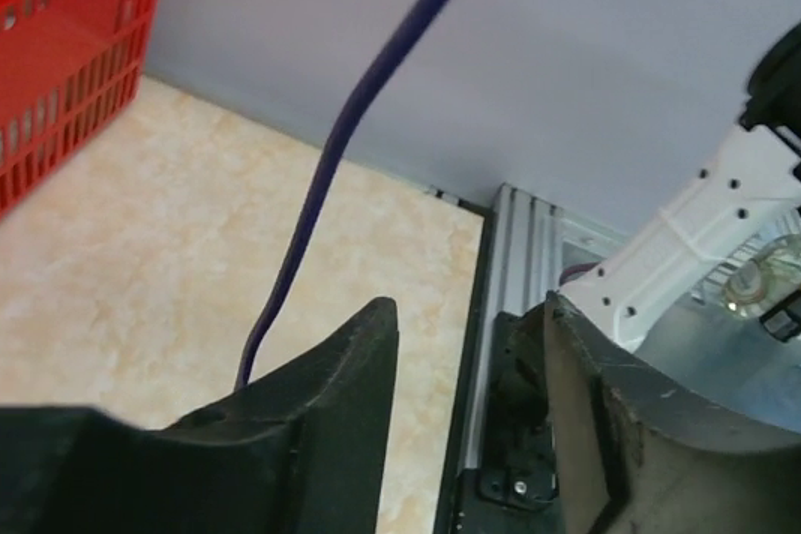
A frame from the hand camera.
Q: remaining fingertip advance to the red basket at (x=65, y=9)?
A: 11.8 in.
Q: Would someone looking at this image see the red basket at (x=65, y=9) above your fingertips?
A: Yes.
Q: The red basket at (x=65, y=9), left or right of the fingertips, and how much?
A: Left: 11.2 in.
